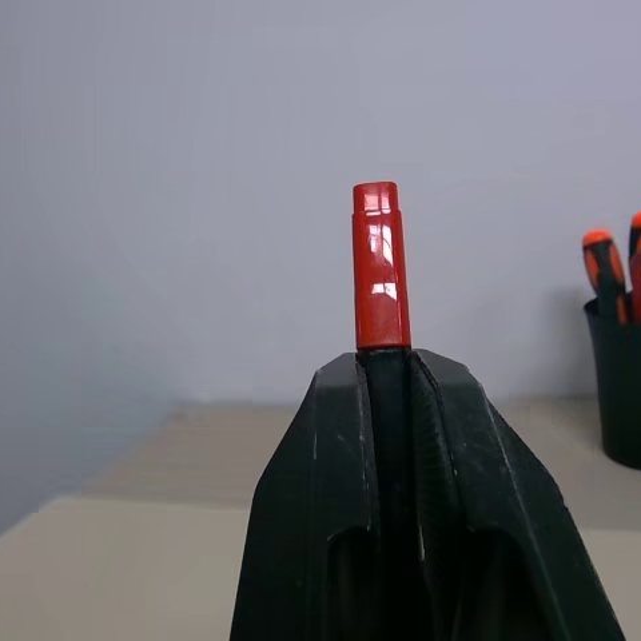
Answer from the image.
Query: Check whether the width of the red-capped marker at pixel x=379, y=266 is under 2.1 cm.
Options: No | Yes
Result: Yes
